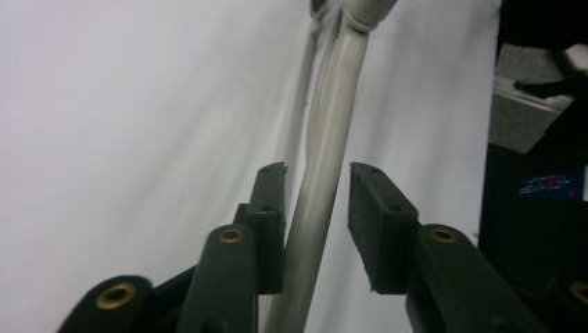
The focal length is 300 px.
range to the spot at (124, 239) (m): 0.176
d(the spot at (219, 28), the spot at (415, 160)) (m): 0.197
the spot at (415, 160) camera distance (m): 0.218
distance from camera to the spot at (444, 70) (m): 0.260
